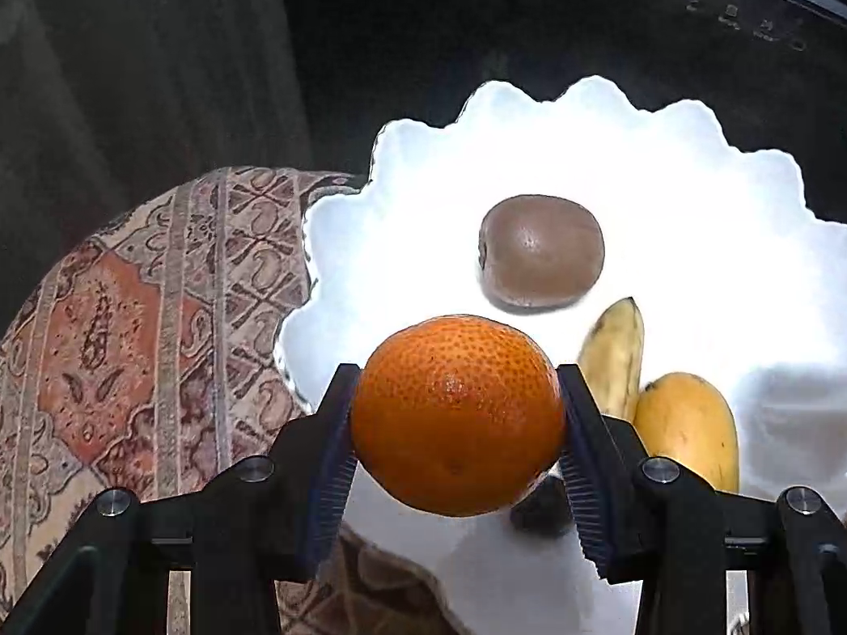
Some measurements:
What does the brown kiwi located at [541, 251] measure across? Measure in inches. That'd be about 2.4 inches.
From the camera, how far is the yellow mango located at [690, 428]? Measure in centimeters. Depth: 17.7 centimeters.
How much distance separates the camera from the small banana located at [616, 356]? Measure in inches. Depth: 8.1 inches.
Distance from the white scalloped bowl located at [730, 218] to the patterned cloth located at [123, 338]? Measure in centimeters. About 35.7 centimeters apart.
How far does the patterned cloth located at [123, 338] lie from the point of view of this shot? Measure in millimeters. Its depth is about 238 millimeters.
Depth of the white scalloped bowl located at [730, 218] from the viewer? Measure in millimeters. 256 millimeters or so.
